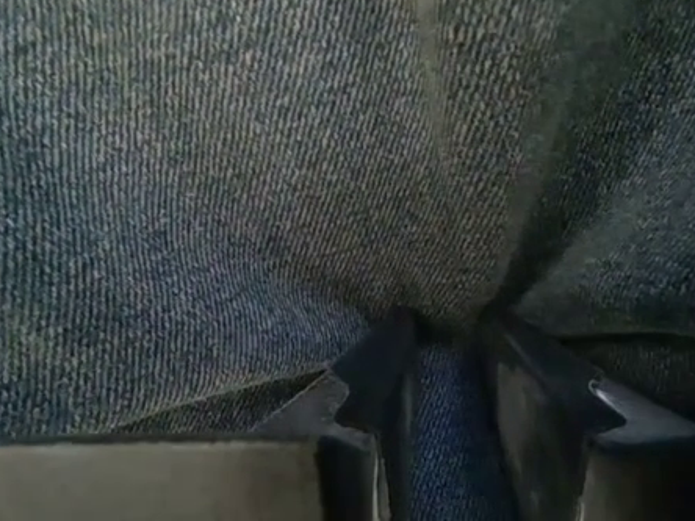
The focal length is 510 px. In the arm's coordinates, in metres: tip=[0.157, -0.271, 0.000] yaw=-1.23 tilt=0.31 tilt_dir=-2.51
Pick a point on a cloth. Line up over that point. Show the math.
Cloth: pixel (237, 150)
Where the gripper would land: (447, 333)
Error right in the picture: about -0.037 m
Error up in the picture: about 0.041 m
Picture right, in the arm's axes = (cos(yaw), sin(yaw)) = (cos(-1.23), sin(-1.23)) = (0.334, -0.942)
Picture up, in the arm's axes = (-sin(yaw), cos(yaw)) = (0.942, 0.334)
Move = error right * picture right + error up * picture up = -0.037 * (0.334, -0.942) + 0.041 * (0.942, 0.334) = (0.026, 0.049) m
Target = tip + move = (0.157, -0.271) + (0.026, 0.049) = (0.183, -0.222) m
Distance to move = sqrt(0.026^2 + 0.049^2) = 0.055 m
Already lined up (within 0.02 m)? 0.055 >= 0.02, so no
